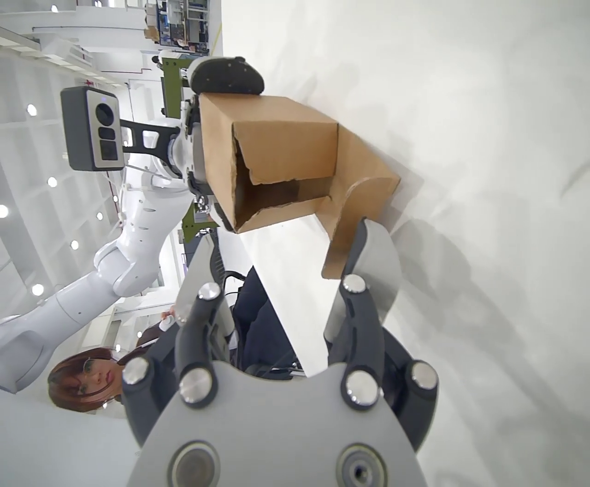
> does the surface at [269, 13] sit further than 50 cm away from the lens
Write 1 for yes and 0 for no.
0
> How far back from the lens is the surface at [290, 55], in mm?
Approximately 211 mm.
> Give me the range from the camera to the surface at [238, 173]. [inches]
Approximately 5.7 in.
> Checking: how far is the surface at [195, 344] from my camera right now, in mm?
Approximately 65 mm.
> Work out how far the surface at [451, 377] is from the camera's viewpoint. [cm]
Approximately 9.6 cm.
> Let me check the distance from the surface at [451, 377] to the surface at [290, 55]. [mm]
Approximately 279 mm.
